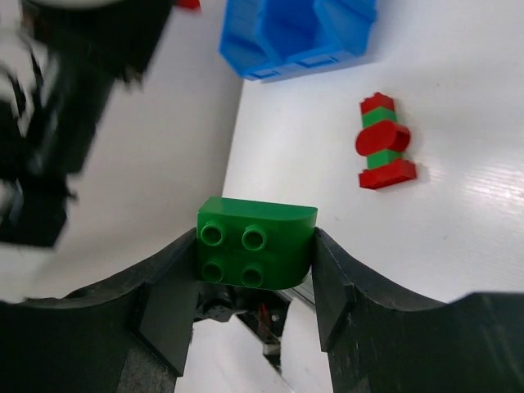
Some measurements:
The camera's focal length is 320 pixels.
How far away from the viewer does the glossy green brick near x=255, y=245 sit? The glossy green brick near x=255, y=245 sits about 4.9 in away.
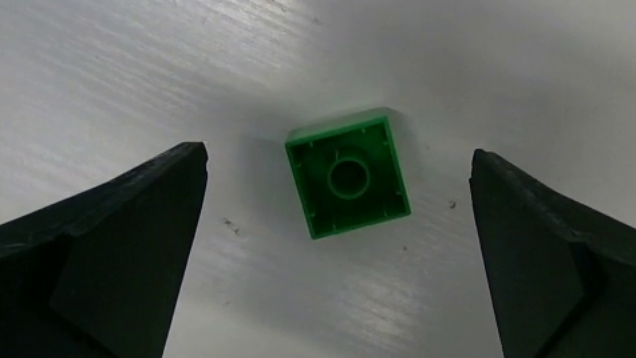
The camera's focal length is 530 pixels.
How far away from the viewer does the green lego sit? The green lego sits about 6.4 in away.
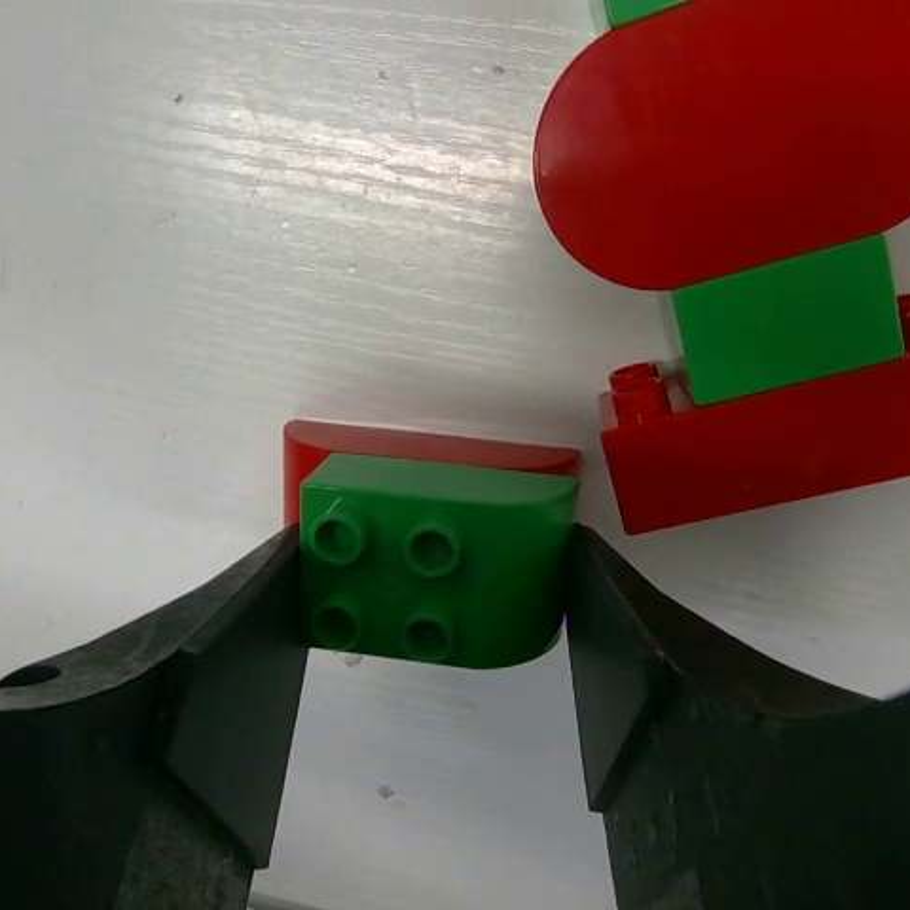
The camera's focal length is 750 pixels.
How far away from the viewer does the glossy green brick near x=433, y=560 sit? The glossy green brick near x=433, y=560 sits about 5.0 in away.
